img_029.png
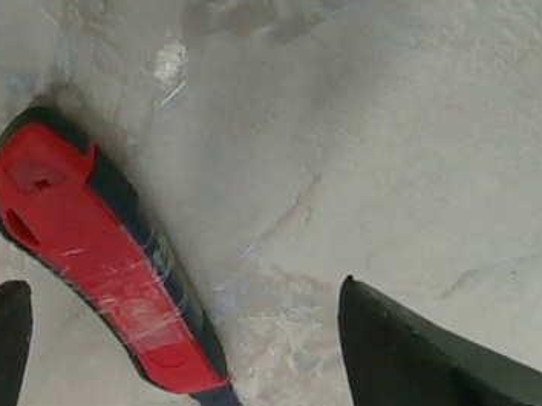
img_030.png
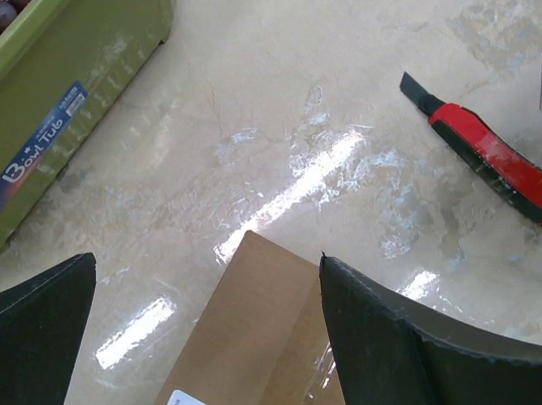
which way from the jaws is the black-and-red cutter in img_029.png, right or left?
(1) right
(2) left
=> 2
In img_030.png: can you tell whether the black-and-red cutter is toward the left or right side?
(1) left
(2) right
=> 2
